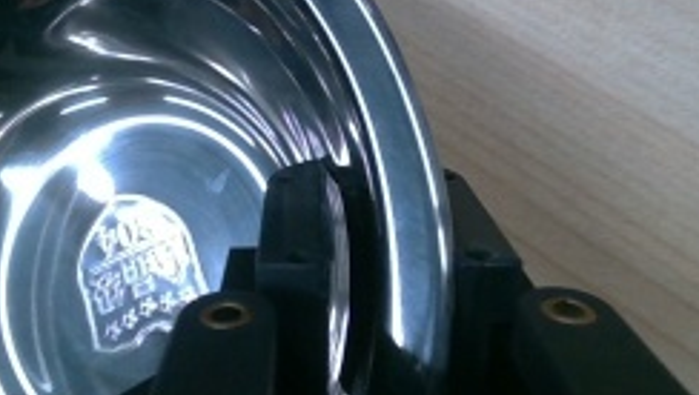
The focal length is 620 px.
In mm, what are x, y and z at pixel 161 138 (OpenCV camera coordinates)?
(-35, -11, 114)

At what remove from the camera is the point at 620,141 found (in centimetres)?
11.1

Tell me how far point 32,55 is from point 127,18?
0.078ft

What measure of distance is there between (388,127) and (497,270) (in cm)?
2.1

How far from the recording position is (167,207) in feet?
0.366

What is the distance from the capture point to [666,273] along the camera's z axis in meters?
0.107

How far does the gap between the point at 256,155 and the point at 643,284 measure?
0.068 metres

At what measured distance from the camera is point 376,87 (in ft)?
0.243

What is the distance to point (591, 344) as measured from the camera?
6.5 cm

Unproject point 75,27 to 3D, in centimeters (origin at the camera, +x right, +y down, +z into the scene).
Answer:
(-5.1, -3.2, 11.2)

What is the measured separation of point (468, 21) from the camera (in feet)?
0.394

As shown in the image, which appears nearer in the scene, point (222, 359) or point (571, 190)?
point (222, 359)

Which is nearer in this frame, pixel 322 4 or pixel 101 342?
pixel 322 4

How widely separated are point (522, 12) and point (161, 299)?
8.4cm

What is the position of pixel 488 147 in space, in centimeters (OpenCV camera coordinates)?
(2.5, -0.9, 11.6)

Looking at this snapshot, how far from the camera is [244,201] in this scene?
0.106 m

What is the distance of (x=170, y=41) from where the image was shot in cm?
10.7

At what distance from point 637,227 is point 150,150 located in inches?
3.44

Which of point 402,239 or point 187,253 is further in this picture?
point 187,253

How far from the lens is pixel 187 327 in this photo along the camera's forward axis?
0.065m

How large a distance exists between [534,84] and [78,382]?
0.326ft
